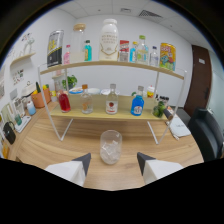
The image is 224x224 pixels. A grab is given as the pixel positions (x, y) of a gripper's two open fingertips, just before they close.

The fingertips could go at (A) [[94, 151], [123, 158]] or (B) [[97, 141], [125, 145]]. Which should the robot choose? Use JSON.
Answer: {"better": "B", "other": "slips"}

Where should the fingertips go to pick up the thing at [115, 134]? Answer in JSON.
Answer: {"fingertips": [[97, 142], [124, 144]]}

